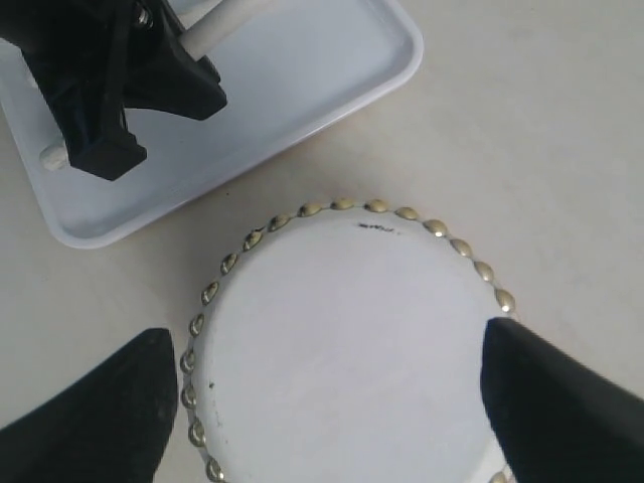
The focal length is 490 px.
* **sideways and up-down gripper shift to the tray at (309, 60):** 0.006 m left and 0.058 m up.
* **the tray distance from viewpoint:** 0.332 m.
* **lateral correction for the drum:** 0.003 m right.
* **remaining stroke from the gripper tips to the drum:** 0.041 m.
